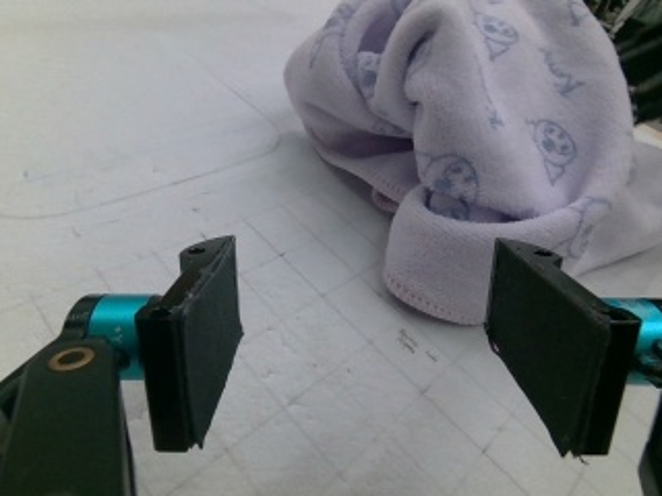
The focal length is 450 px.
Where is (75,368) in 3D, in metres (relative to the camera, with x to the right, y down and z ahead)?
(-0.036, 0.017, 0.063)

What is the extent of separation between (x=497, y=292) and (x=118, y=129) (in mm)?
183

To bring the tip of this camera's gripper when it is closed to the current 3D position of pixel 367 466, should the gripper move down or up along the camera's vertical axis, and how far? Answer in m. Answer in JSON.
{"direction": "down", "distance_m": 0.052}

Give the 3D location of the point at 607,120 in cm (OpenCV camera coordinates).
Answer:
(10.2, -4.7, 16.8)

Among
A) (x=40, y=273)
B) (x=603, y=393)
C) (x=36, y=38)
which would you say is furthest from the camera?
(x=36, y=38)

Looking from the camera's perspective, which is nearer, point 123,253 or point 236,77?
point 123,253

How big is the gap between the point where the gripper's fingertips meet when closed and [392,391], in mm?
49

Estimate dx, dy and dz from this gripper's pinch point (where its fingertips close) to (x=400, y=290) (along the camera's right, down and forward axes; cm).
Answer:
(1.8, 0.8, 5.3)

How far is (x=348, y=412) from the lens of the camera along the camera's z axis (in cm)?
13.3

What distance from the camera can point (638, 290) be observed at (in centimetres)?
21.8

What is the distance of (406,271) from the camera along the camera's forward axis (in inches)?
6.52

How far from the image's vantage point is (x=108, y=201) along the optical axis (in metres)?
0.170

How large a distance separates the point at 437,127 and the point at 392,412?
0.096m

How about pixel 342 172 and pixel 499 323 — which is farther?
pixel 342 172

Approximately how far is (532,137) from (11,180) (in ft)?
0.638

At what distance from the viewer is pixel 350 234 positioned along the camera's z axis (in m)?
0.193

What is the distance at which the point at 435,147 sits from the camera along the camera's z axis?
0.160 m

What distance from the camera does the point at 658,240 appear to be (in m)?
0.237

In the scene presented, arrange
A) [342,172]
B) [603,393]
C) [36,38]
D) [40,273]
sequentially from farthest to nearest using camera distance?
[36,38] > [342,172] > [40,273] > [603,393]

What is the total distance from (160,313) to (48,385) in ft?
0.057

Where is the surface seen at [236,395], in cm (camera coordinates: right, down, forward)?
(-2.7, 4.2, 12.7)

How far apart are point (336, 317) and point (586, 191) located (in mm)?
101

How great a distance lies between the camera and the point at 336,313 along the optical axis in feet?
0.522

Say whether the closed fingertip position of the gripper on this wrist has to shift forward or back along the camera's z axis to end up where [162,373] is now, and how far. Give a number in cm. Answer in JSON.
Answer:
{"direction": "back", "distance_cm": 4.5}

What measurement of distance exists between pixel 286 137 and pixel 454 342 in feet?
0.452

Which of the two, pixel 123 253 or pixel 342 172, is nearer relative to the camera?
pixel 123 253

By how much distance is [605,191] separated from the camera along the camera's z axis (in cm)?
16.0
